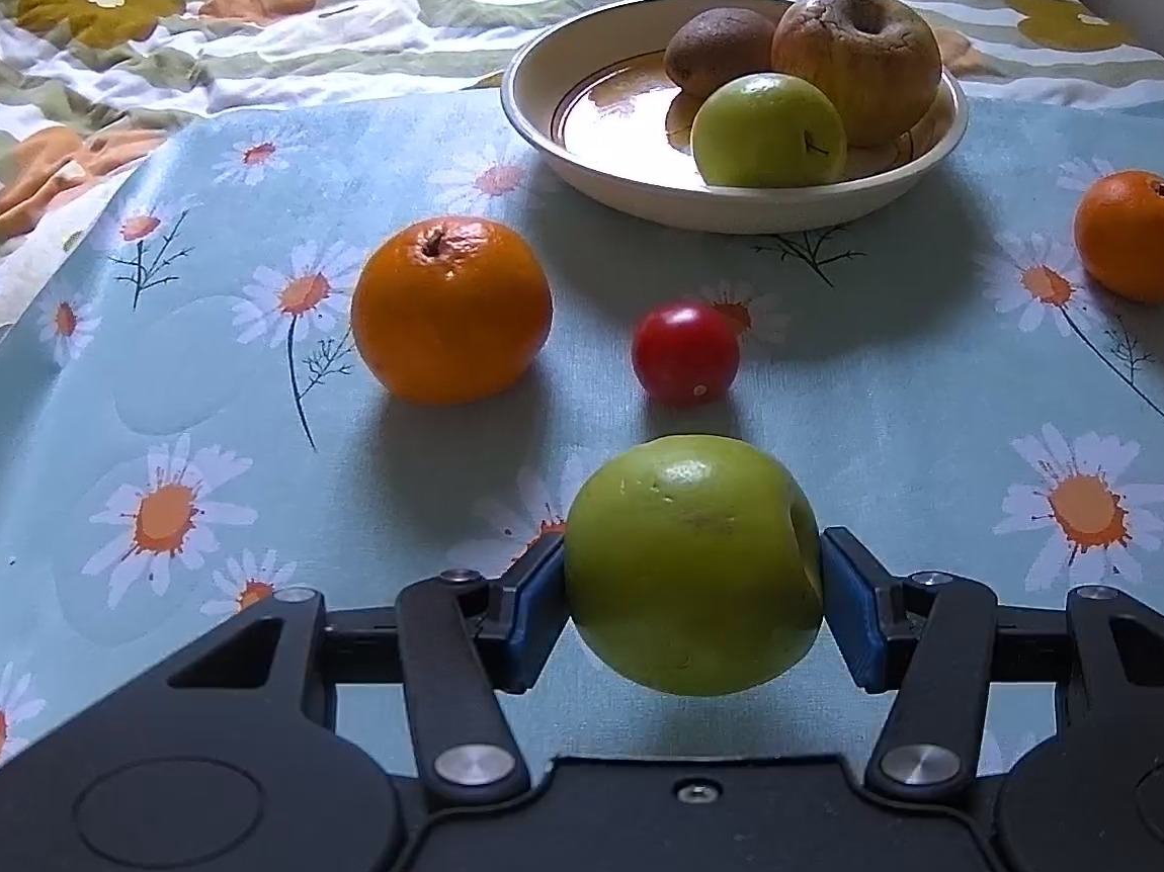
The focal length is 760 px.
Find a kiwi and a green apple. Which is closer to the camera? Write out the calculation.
Kiwi: pixel (718, 47), depth ≈ 32.2 cm
Green apple: pixel (689, 544), depth ≈ 12.2 cm
Comparison: 12.2 < 32.2
Answer: green apple
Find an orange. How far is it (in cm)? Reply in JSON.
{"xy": [453, 298], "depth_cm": 20.1}
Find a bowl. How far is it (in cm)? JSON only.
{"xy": [588, 93], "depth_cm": 34.6}
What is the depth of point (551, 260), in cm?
27.6
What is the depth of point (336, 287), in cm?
26.5
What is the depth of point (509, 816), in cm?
5.6
